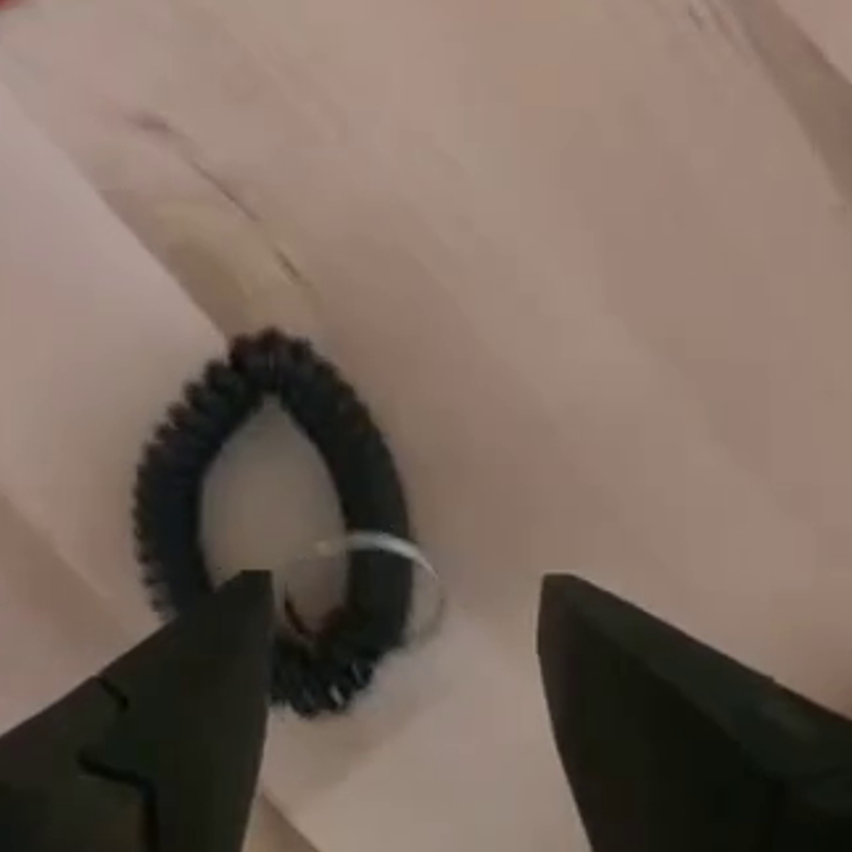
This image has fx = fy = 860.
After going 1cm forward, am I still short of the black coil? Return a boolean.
True
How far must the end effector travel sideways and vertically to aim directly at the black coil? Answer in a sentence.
Slide 2.0cm to the left and 2.3cm up.
